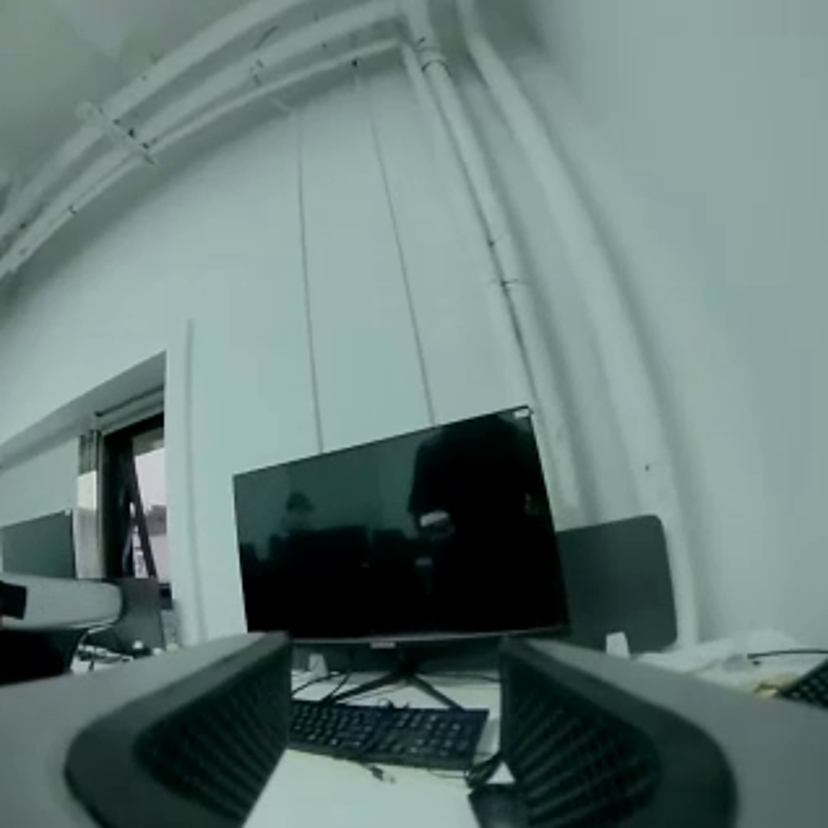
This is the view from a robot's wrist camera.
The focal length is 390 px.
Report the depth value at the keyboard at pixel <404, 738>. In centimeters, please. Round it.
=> 46 cm.
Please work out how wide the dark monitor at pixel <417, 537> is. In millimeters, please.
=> 350 mm.
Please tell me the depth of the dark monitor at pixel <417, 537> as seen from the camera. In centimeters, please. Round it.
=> 65 cm.
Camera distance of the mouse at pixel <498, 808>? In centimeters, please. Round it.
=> 30 cm.
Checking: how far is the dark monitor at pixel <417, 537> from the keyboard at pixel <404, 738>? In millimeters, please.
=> 308 mm.
